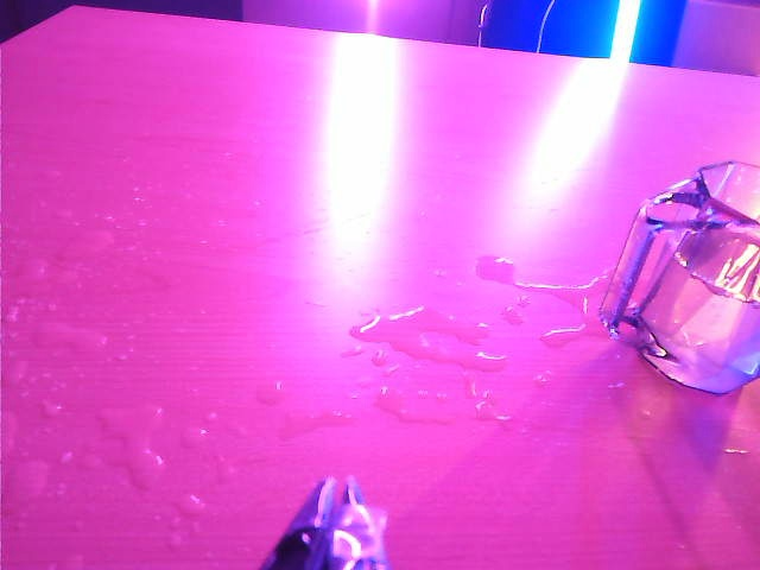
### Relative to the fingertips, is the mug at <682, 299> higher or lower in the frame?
Higher.

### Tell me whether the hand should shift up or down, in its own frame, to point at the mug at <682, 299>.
Down.

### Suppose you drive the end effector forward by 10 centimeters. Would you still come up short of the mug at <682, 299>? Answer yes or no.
Yes.

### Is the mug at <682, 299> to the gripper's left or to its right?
Right.

